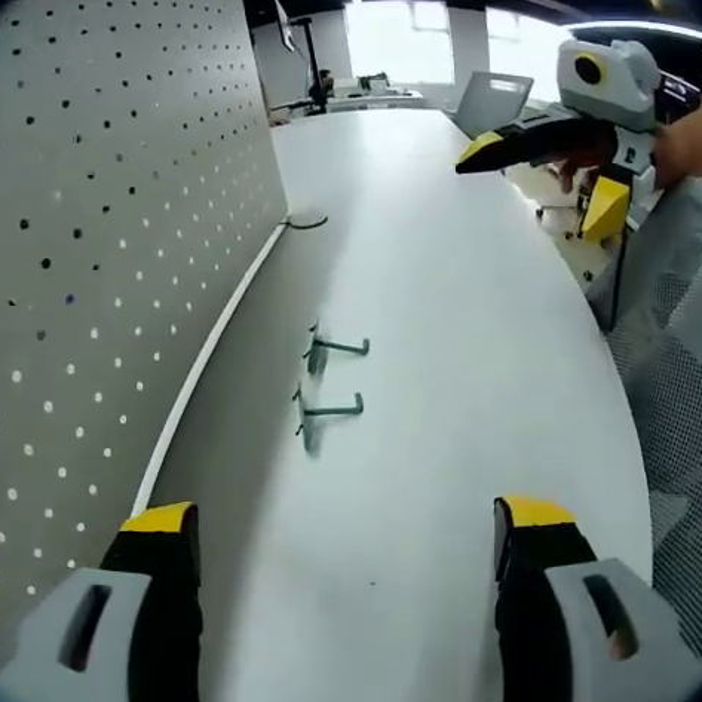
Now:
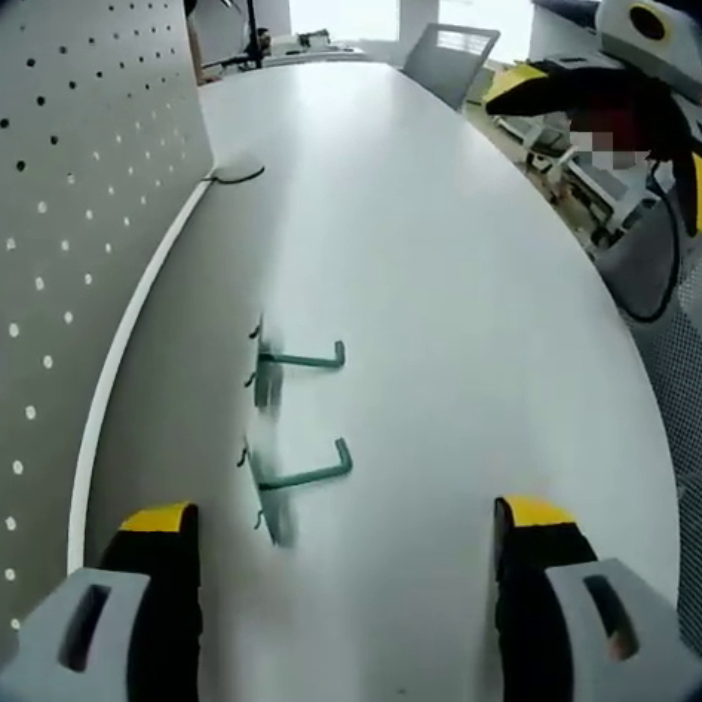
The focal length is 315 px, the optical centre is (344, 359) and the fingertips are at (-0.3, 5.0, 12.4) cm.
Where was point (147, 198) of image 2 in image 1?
[223, 227]
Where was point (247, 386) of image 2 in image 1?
[304, 358]
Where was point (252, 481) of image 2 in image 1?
[300, 408]
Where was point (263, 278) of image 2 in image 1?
[322, 296]
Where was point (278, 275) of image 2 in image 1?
[332, 296]
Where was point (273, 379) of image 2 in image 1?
[321, 358]
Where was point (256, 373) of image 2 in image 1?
[310, 351]
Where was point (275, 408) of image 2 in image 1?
[320, 377]
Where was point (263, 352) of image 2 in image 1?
[317, 339]
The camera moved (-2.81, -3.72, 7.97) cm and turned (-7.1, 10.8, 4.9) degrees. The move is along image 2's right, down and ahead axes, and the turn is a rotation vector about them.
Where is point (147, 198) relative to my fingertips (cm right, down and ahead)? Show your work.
Same point in image 1: (223, 227)
Lens distortion: too large to triangulate
Estimated depth ≈ 16.8 cm
Right of the camera ≈ -13.8 cm
Down from the camera ≈ -11.4 cm
Offset = (right, down, depth) − fingertips = (-13.8, -11.4, 16.8) − (-0.3, 5.0, 12.4) = (-13.5, -16.4, 4.4) cm
Would closing now pinch that exact spot? no
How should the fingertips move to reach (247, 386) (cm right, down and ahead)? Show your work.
Same point in image 1: (304, 358)
Lens distortion: small
Without the rotation = (304, 358) rotated by (7.1, -10.8, -4.9) degrees = (239, 324)
Shift in y = 324 − 386 = -62 px
Pixels from centre = 324 − 359 = -35 px
Depth = (focal length × move down − pixels from centre × move ahead) ÷ shift = (315 × (-3.72) − (-35) × 7.97) ÷ (-62) = (-1171.8 − (-278.95)) ÷ (-62) = -892.85 ÷ (-62) = 14.4 cm
Right of the camera ≈ -4.6 cm
Down from the camera ≈ 1.3 cm
Offset = (right, down, depth) − fingertips = (-4.6, 1.3, 14.4) − (-0.3, 5.0, 12.4) = (-4.3, -3.7, 2.0) cm
Would closing now pinch that exact spot? no
